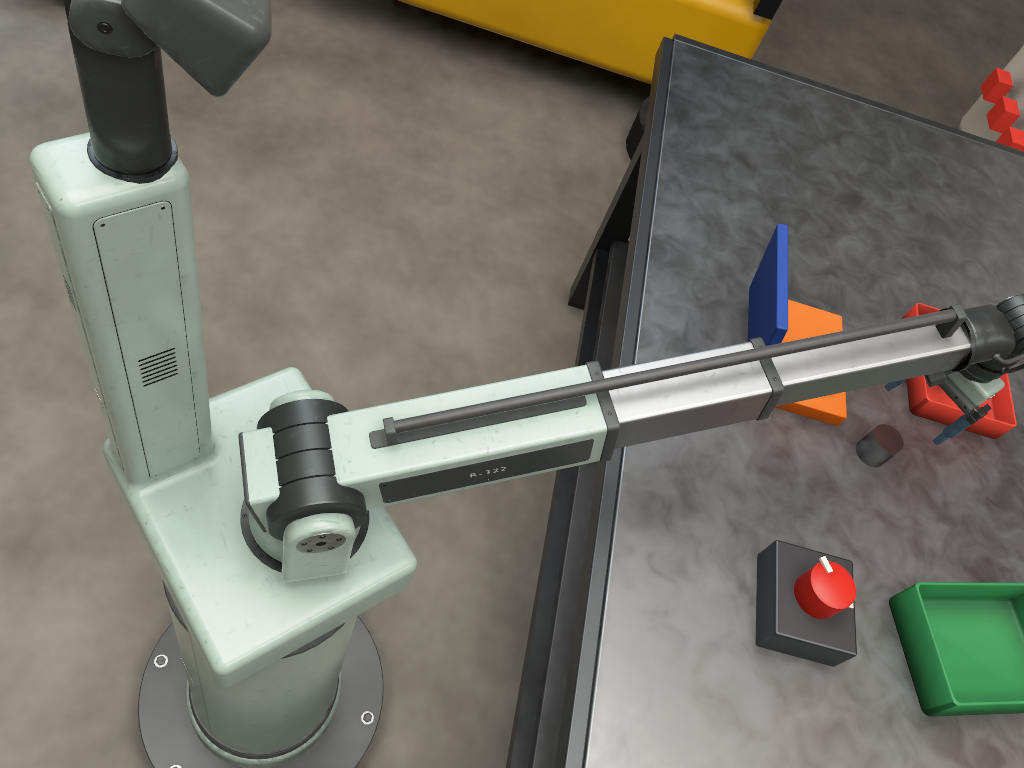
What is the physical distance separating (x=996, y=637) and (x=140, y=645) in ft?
5.193

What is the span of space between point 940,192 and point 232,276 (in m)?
1.734

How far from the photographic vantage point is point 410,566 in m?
1.141

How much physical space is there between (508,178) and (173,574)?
199.6cm

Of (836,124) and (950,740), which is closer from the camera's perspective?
(950,740)

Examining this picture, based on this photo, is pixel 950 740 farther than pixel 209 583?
Yes

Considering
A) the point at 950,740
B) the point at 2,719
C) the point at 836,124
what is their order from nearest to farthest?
1. the point at 950,740
2. the point at 2,719
3. the point at 836,124

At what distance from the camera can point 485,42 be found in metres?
3.146

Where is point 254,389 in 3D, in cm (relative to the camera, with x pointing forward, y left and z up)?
(121.8, 35.6, -0.8)

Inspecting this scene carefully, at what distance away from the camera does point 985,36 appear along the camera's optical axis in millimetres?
4043

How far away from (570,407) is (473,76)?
2.288m

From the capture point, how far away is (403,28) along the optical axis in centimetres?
307.8

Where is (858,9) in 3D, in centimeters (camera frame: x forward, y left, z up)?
(389.8, -153.4, 165.8)

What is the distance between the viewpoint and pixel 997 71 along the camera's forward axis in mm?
2284

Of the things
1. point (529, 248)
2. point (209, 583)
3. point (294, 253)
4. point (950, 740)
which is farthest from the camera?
point (529, 248)

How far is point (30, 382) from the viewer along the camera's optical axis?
6.776 feet

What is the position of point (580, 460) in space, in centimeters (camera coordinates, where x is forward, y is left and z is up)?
(107.4, -8.4, -9.3)

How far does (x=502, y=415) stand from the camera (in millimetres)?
1020

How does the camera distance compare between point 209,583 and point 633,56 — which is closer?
point 209,583

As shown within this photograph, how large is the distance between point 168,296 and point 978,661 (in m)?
1.202

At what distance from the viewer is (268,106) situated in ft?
8.934

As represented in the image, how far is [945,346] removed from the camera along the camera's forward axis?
1104 mm

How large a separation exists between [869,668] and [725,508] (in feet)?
0.961
